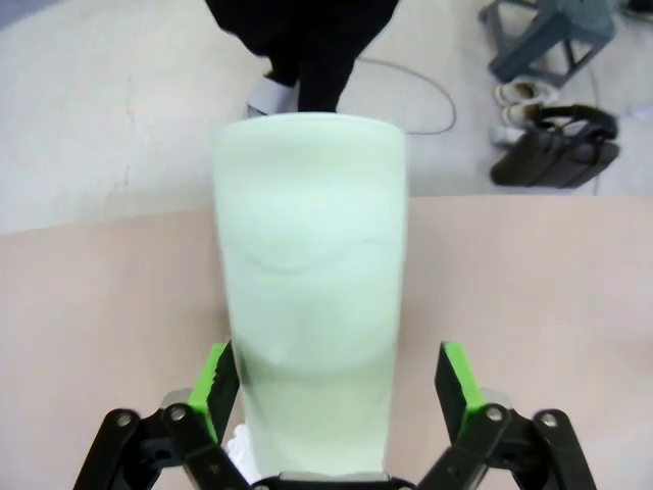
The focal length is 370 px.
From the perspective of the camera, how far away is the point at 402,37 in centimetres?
107.5

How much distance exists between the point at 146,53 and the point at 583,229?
1482 mm

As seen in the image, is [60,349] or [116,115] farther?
[116,115]

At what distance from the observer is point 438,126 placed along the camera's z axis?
1070 millimetres

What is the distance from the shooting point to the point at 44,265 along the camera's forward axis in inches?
8.58

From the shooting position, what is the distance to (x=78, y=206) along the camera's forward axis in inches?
46.68

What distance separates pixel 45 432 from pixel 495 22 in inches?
59.42

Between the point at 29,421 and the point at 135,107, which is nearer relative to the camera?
the point at 29,421

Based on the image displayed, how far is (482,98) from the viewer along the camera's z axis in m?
1.055

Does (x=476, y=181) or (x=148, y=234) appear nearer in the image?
(x=148, y=234)

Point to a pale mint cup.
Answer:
(311,256)

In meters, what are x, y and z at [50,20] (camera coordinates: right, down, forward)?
(-1.325, -1.177, 1.228)

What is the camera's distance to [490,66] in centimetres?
105.1

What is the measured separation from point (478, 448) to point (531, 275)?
150 mm

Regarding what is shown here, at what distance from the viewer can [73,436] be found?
21.3 cm

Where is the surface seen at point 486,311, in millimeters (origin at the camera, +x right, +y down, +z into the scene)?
(97, 31, 194)

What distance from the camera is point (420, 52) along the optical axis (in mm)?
1071

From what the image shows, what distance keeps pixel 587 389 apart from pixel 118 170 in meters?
1.380
